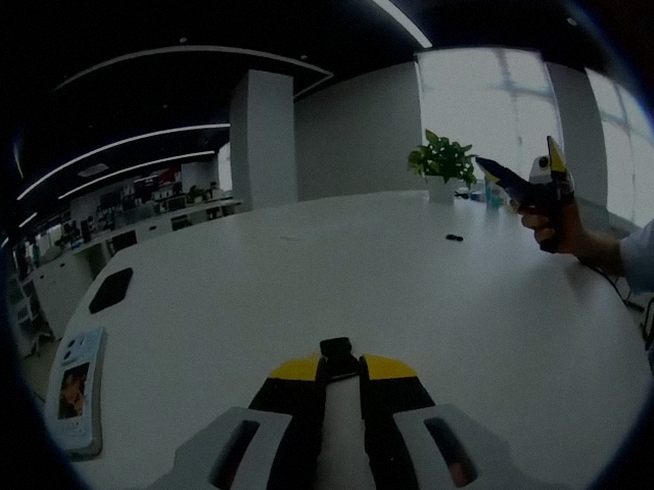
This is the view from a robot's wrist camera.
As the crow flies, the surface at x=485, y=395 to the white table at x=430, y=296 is 0.12 m.
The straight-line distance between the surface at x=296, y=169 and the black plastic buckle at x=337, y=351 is 3.94 m.
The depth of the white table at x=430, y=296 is 0.19 m.
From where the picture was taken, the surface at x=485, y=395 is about 0.08 m away.
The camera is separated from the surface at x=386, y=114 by 2.30 m.
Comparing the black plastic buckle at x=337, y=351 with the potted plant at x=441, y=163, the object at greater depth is the potted plant.
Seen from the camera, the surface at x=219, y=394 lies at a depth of 0.10 m.
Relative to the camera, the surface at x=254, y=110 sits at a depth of 2.14 m.
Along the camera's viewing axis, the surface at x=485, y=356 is 0.11 m out.
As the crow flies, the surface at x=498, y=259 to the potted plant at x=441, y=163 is 0.81 m.
